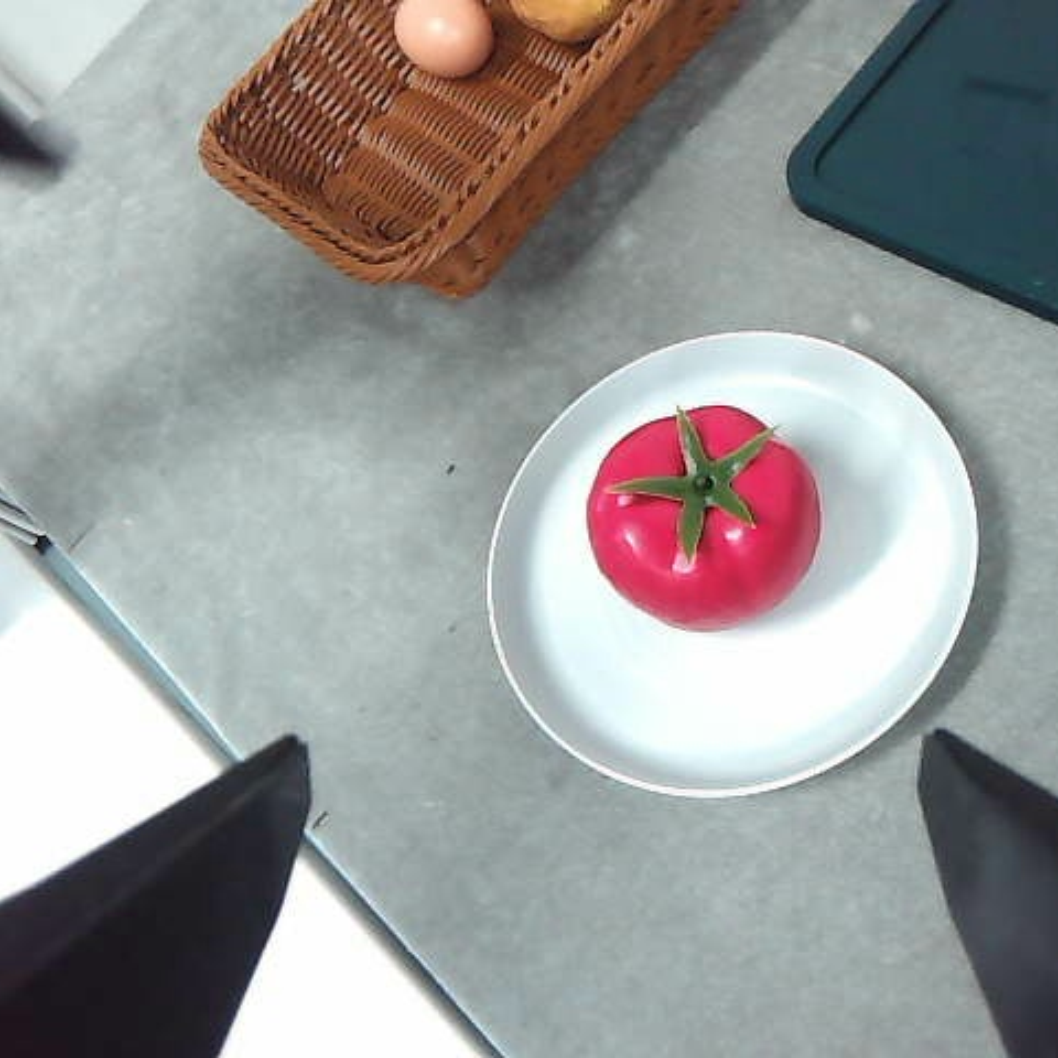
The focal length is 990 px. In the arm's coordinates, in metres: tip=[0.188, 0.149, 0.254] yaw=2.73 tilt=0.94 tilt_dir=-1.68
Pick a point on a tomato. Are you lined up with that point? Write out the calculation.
Tomato: at (702, 505)
Spot straight below the gripper: (885, 961)
Gap right in the picture: about -0.031 m
Gap up in the picture: about 0.129 m
Picture right, in the arm's axes = (cos(yaw), sin(yaw)) = (cos(2.73), sin(2.73)) = (-0.916, 0.400)
Picture up, in the arm's axes = (-sin(yaw), cos(yaw)) = (-0.400, -0.916)
Move = gap right * picture right + gap up * picture up = -0.031 * (-0.916, 0.400) + 0.129 * (-0.400, -0.916) = (-0.023, -0.131) m
New position = tip + move = (0.188, 0.149) + (-0.023, -0.131) = (0.165, 0.018) m
Length of the move = sqrt((-0.023)^2 + (-0.131)^2) = 0.133 m
Lined up (within 0.02 m)? 0.133 >= 0.02, so no
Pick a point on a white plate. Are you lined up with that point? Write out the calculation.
White plate: at (752, 706)
Spot straight below the gripper: (885, 961)
Gap right in the picture: about -0.034 m
Gap up in the picture: about 0.083 m
Picture right, in the arm's axes = (cos(yaw), sin(yaw)) = (cos(2.73), sin(2.73)) = (-0.916, 0.400)
Picture up, in the arm's axes = (-sin(yaw), cos(yaw)) = (-0.400, -0.916)
Move = gap right * picture right + gap up * picture up = -0.034 * (-0.916, 0.400) + 0.083 * (-0.400, -0.916) = (-0.002, -0.090) m
New position = tip + move = (0.188, 0.149) + (-0.002, -0.090) = (0.186, 0.059) m
Length of the move = sqrt((-0.002)^2 + (-0.090)^2) = 0.090 m
Lined up (within 0.02 m)? 0.090 >= 0.02, so no
